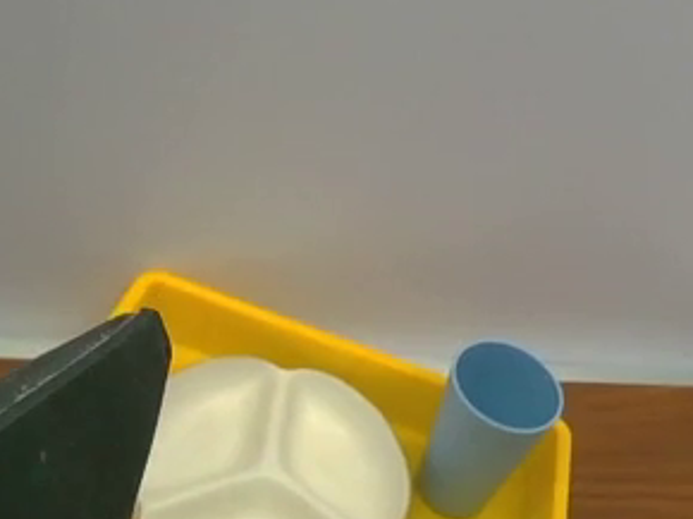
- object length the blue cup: 13.4 cm
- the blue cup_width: 7.3 cm
